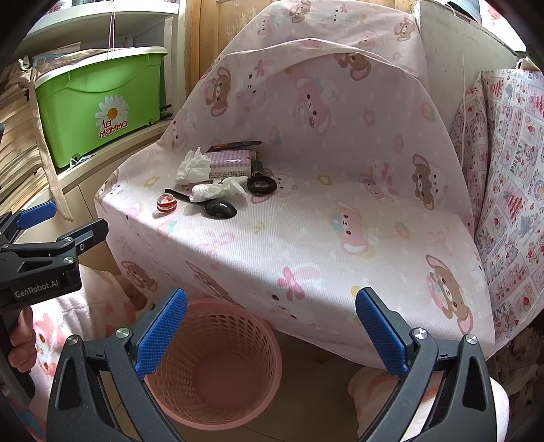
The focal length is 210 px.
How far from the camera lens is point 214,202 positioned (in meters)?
0.225

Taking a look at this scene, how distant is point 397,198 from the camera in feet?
0.886

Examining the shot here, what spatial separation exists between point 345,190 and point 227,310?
298 mm

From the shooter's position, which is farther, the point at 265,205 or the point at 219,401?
the point at 219,401

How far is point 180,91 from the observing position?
53.4 centimetres

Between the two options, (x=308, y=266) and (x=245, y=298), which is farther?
(x=245, y=298)

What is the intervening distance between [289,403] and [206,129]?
626 mm

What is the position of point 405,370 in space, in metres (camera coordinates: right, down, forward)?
(0.049, 0.052, 0.052)

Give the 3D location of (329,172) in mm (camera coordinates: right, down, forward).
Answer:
(90, -88, 308)

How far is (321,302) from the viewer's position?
0.480ft

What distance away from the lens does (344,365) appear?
447 millimetres

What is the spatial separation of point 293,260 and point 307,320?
54 mm

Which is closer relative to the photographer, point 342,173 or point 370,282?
point 370,282

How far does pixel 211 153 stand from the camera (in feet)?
0.942

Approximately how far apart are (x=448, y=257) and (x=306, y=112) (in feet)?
0.900

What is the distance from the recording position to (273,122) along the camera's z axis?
30.1 centimetres

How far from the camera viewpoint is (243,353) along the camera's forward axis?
458 millimetres

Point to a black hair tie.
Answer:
[262, 185]
